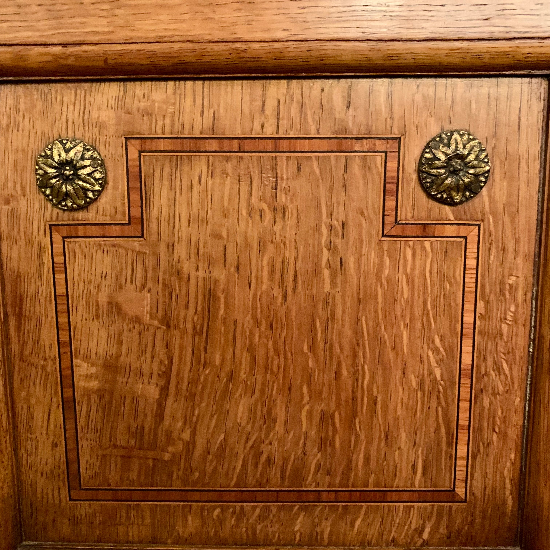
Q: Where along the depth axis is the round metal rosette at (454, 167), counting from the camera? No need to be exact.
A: 0.25 m
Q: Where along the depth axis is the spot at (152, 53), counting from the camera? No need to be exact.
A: 0.24 m
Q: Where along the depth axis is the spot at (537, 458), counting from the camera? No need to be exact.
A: 0.27 m
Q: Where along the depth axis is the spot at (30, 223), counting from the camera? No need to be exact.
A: 0.26 m
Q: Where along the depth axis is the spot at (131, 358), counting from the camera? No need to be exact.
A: 0.27 m
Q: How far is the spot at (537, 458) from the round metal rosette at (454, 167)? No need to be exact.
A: 0.14 m
